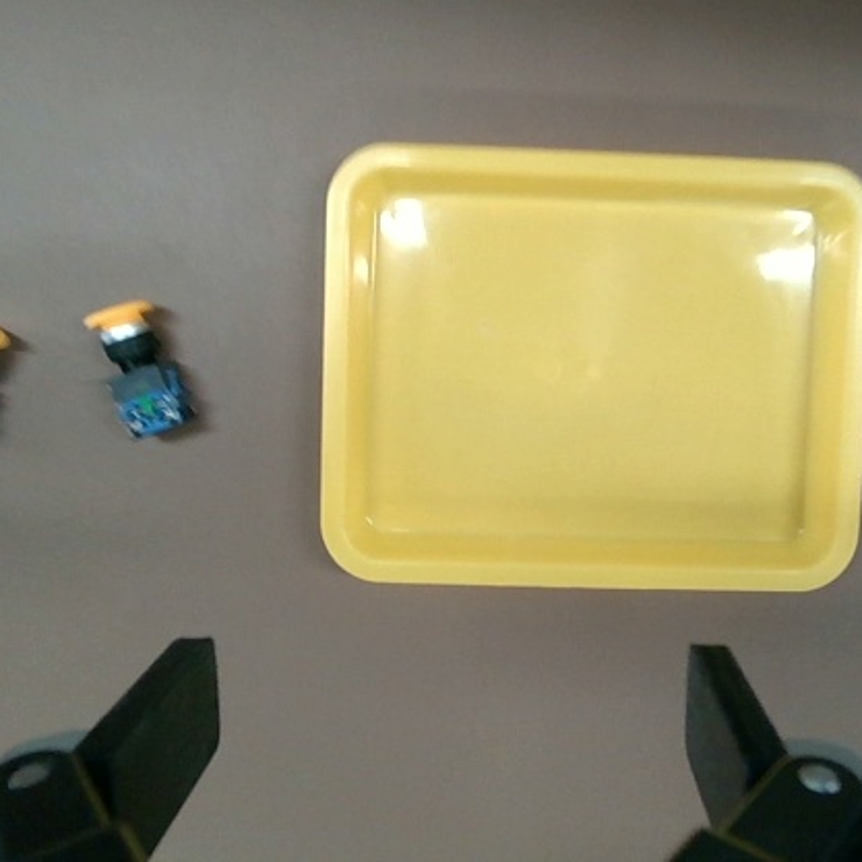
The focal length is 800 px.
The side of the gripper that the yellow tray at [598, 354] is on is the right.
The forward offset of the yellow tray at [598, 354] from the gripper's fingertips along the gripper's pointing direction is 0.356 m.
